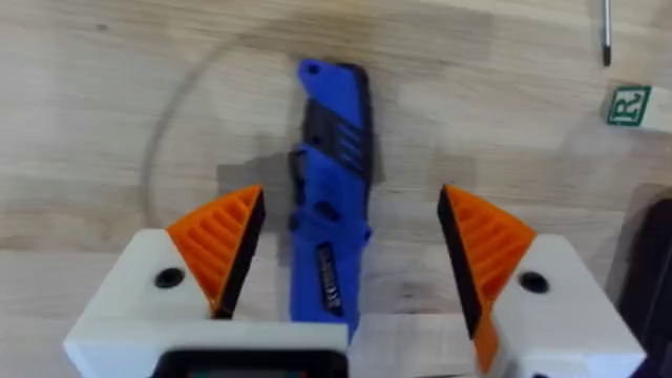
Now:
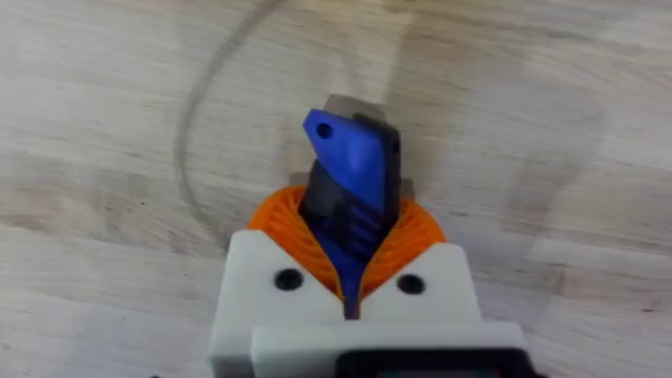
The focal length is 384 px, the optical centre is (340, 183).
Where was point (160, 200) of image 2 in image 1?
[152, 206]
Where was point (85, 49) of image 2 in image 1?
[85, 82]
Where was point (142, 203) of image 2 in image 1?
[135, 211]
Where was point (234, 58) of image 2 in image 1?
[216, 85]
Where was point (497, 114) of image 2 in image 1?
[411, 117]
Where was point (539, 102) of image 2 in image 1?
[437, 106]
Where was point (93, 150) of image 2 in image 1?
[89, 168]
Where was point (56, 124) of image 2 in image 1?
[53, 148]
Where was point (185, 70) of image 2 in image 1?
[175, 96]
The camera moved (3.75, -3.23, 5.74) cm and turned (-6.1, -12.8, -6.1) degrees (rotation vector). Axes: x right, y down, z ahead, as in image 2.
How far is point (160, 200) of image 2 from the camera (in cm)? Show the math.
Match in image 1: (152, 206)
Lens distortion: small
Corrected for the turn = (152, 206) rotated by (6.1, 12.8, 6.1) degrees = (250, 151)
Parallax in x = 250 - 160 = 90 px
Pixels from centre = 250 - 340 = -90 px
Depth = (focal length · move right - pixels from centre · move ahead) / parallax = (384 · 3.75 - (-90) · 5.74) / 90 = (1440 - (-516.6)) / 90 = 1956.6 / 90 = 21.7 cm
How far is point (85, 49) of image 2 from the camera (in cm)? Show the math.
Match in image 1: (85, 82)
Lens distortion: small
Corrected for the turn = (85, 82) rotated by (6.1, 12.8, 6.1) degrees = (200, 30)
Parallax in x = 200 - 85 = 115 px
Pixels from centre = 200 - 340 = -140 px
Depth = (focal length · move right - pixels from centre · move ahead) / parallax = (384 · 3.75 - (-140) · 5.74) / 115 = (1440 - (-803.6)) / 115 = 2243.6 / 115 = 19.5 cm
